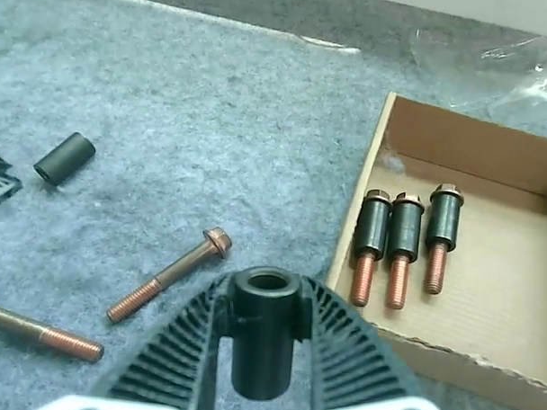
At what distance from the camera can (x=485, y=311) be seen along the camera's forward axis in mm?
226

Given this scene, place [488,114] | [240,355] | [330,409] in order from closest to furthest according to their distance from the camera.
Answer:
[330,409], [240,355], [488,114]

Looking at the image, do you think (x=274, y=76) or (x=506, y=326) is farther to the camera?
(x=274, y=76)

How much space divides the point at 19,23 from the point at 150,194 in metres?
0.228

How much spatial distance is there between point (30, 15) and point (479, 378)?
43.5 centimetres

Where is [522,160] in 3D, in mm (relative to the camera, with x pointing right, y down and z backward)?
(162, -29, -259)

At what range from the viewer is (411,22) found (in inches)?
15.66

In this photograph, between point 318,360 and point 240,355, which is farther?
point 240,355

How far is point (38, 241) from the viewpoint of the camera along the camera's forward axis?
239 mm

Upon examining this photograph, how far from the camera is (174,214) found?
25.3 cm

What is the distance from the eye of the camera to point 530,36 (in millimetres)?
391

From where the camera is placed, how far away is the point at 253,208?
25.9 cm

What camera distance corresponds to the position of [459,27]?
15.61 inches

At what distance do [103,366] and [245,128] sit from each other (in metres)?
0.179

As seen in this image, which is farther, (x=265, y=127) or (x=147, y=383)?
(x=265, y=127)

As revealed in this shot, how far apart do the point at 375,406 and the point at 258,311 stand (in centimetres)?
4.0

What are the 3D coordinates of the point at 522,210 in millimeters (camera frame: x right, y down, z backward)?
(166, 4, -267)

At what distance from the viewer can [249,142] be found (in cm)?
29.2

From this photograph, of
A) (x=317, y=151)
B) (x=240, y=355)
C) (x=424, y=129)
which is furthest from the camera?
(x=317, y=151)

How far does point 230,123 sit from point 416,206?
0.477 feet

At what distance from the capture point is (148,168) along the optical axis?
0.272 m

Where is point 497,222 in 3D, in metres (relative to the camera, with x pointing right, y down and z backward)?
(0.146, 0.011, -0.261)

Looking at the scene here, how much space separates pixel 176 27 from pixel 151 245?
224 mm
